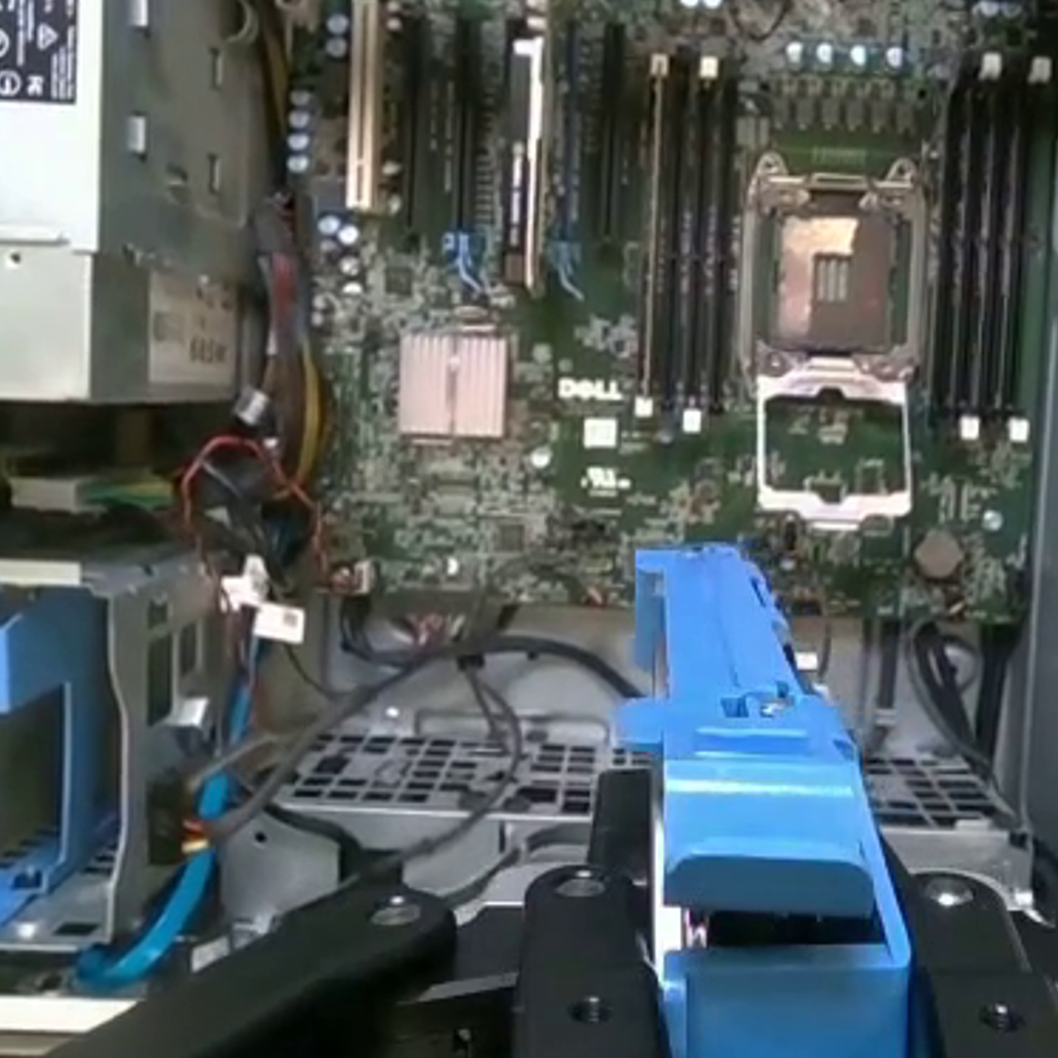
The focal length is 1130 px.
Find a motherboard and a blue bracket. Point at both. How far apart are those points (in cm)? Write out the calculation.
Motherboard: pixel (676, 202), depth: about 47.6 cm
Blue bracket: pixel (770, 838), depth: about 10.5 cm
Offset across the image: about 14.8 cm
Depth offset = 47.6 - 10.5 = 37.1 cm
Total distance = sqrt(offset across the image^2 + depth offset^2) = sqrt(14.8^2 + 37.1^2) = 39.9 cm
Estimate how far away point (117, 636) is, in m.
0.36
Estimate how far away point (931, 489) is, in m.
0.49
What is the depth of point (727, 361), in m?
0.48
